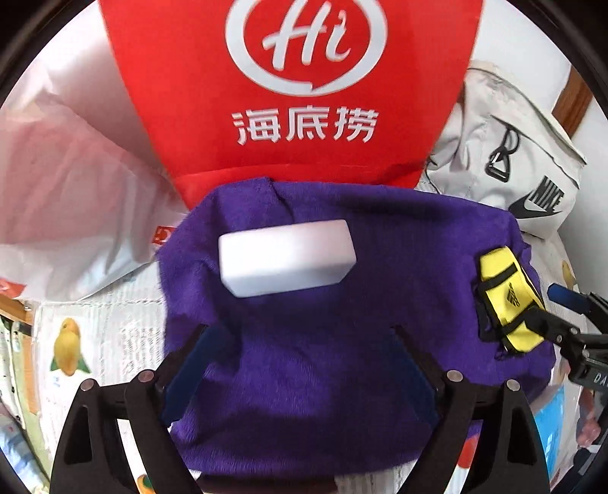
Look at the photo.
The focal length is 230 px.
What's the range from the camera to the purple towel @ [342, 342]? 16.1 cm
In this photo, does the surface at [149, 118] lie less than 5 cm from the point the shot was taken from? no
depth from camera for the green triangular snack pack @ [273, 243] not in this picture
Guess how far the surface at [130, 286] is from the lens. 17.5 cm
